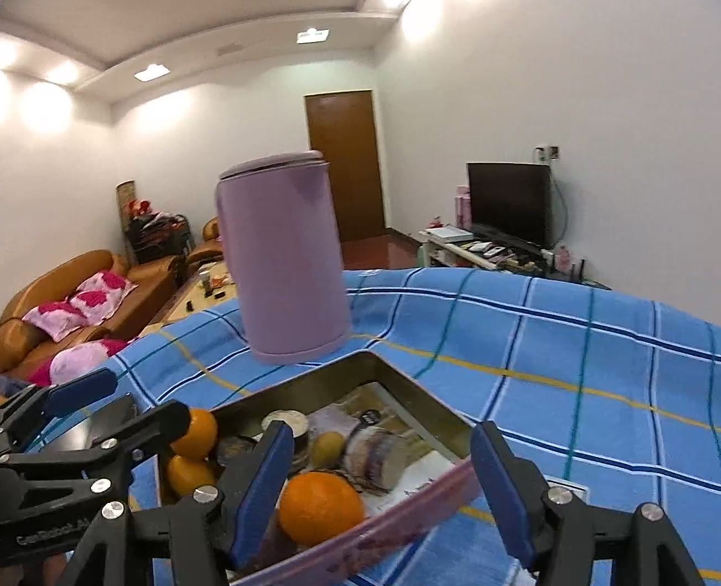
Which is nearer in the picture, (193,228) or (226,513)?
(226,513)

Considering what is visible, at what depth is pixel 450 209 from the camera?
9.156 feet

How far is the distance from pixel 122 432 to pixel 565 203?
187.7 centimetres

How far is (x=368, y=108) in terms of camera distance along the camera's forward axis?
403.4cm

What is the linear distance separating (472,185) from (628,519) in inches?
90.24

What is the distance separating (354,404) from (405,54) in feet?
12.25

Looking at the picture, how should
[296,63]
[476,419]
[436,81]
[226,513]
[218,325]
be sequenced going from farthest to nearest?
[296,63], [436,81], [218,325], [476,419], [226,513]

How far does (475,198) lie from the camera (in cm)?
210.3

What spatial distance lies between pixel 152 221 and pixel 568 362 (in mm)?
4197

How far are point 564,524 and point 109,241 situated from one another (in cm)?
450.3

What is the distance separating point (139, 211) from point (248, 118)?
1.75 meters

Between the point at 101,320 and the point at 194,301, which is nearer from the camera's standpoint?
the point at 194,301

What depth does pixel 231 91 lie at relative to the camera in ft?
11.74

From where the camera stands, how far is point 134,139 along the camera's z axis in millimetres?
3422

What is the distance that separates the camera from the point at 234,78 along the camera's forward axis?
3.53 m

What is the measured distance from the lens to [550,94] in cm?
136.4

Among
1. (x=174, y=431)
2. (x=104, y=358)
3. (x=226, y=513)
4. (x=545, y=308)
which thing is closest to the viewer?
(x=226, y=513)

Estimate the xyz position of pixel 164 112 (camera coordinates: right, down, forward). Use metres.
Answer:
(-2.544, -2.440, 3.434)

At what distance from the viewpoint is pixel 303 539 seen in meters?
0.13

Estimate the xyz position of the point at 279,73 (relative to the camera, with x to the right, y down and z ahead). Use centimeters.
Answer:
(-106.9, -286.1, 364.4)

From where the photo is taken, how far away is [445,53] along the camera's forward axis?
222.6cm

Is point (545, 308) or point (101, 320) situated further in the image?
point (101, 320)

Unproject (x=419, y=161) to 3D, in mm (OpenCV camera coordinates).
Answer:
(568, -1342, 3221)
